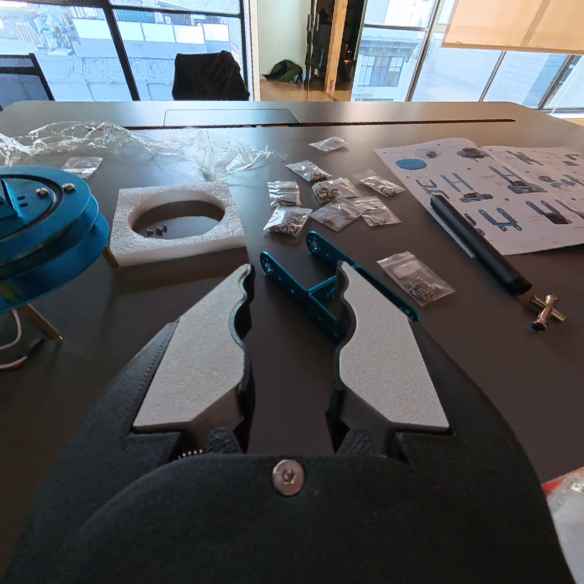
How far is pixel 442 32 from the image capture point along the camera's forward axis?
3097 mm

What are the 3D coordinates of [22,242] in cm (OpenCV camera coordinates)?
(-14.0, -2.6, 14.3)

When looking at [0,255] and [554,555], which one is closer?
[554,555]

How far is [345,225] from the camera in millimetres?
300

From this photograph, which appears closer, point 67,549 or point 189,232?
point 67,549

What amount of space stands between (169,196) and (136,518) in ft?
1.050

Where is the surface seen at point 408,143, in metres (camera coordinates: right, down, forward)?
(0.214, -0.272, 0.485)

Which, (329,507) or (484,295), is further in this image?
(484,295)

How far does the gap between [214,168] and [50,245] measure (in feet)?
0.852

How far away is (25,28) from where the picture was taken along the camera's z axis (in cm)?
233.0

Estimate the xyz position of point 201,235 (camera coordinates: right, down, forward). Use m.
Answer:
(-0.084, -0.053, 0.253)

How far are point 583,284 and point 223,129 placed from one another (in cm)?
54.1

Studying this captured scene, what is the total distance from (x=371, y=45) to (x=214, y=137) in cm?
386.0

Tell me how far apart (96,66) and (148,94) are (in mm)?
444

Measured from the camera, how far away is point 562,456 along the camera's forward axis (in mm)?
153

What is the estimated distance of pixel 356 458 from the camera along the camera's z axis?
53 mm

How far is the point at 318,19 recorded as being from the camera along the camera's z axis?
2286mm

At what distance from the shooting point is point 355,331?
8.9 cm

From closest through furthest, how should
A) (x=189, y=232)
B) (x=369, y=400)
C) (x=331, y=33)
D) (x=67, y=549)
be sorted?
(x=67, y=549)
(x=369, y=400)
(x=189, y=232)
(x=331, y=33)

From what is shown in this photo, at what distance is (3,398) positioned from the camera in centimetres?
16.3

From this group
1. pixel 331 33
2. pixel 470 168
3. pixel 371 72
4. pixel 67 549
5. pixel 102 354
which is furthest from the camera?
pixel 371 72

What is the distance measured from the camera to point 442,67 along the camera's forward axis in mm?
3382

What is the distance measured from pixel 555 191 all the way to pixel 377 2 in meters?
3.808
